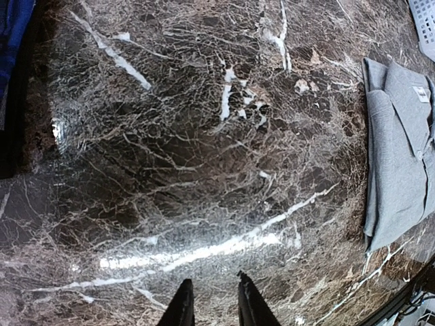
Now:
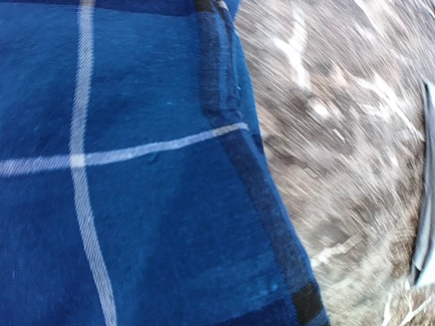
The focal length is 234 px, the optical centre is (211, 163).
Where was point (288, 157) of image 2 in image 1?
[283, 124]
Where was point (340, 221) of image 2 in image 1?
[324, 171]
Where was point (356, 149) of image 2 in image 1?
[332, 116]
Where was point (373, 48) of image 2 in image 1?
[344, 34]
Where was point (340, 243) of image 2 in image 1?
[326, 188]
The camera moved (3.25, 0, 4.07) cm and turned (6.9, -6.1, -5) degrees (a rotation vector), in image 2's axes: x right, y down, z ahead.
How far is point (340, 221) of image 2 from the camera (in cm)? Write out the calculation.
Match in image 1: (324, 171)
Lens distortion: too large to triangulate
Depth: about 14.0 cm
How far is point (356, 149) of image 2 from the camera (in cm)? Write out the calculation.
Match in image 1: (332, 116)
Lens distortion: too large to triangulate
Depth: about 14.4 cm
